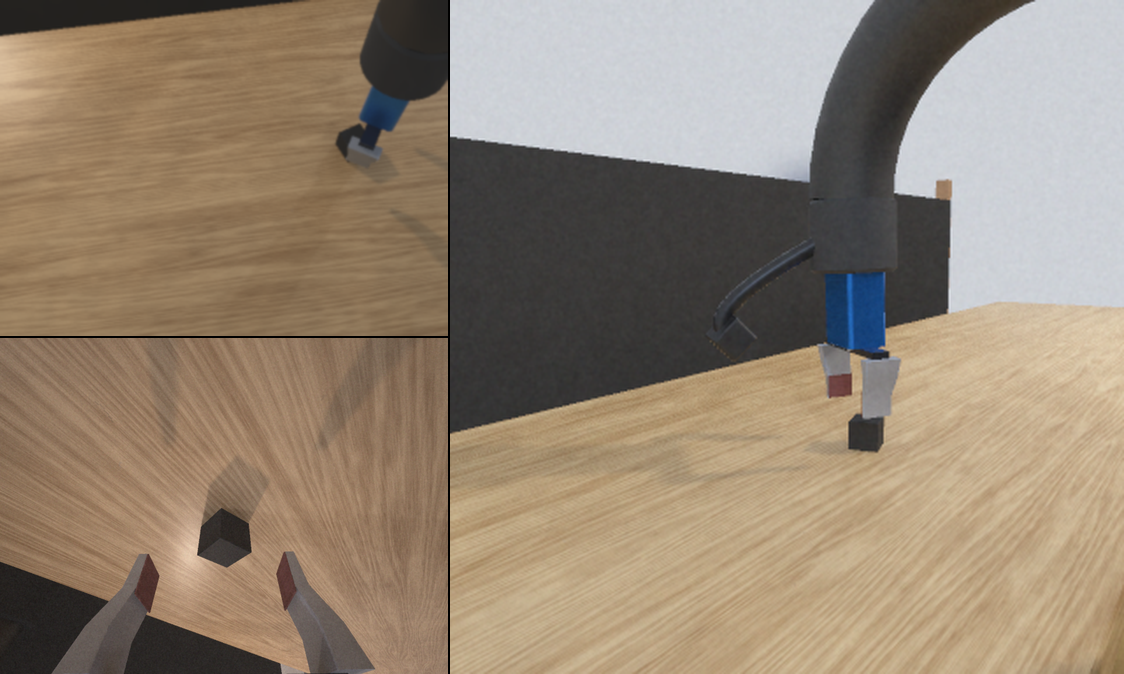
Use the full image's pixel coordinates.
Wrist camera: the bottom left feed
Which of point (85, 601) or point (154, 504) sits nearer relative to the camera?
point (154, 504)

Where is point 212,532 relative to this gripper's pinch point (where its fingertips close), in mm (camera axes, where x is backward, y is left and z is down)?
(-17, 4, -16)

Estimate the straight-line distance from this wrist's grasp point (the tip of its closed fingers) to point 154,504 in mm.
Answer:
60

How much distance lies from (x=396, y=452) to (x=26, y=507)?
0.236m

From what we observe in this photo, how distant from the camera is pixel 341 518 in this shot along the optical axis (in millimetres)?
137

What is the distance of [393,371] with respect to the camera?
0.077 metres

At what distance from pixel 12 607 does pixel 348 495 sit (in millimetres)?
405

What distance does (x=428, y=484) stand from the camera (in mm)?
115

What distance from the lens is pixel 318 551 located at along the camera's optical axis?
16.5 cm

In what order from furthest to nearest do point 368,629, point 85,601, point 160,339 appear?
1. point 85,601
2. point 368,629
3. point 160,339

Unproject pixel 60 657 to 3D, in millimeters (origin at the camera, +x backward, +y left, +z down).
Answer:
(-402, 344, 319)

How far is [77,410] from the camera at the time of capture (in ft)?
0.293

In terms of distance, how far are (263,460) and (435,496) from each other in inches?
4.54

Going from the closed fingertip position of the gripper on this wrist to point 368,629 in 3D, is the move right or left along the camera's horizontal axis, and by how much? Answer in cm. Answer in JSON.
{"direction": "right", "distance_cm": 24.8}

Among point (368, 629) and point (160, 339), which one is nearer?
point (160, 339)

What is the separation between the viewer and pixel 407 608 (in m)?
0.252

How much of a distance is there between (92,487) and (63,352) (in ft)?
0.230

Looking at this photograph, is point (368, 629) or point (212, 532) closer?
point (212, 532)

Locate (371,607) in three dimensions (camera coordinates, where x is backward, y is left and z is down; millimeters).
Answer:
(-253, -195, 135)

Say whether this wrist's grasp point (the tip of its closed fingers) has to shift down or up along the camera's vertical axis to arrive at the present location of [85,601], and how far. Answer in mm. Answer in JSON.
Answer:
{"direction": "down", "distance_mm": 205}

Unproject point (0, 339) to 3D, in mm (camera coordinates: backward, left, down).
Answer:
(-72, 85, -63)

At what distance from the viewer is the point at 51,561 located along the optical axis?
18.5 cm

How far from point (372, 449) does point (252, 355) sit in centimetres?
7.7

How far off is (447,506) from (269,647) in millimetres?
433

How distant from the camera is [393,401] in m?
0.084

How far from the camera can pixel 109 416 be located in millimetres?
91

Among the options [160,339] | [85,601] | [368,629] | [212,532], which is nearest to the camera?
[160,339]
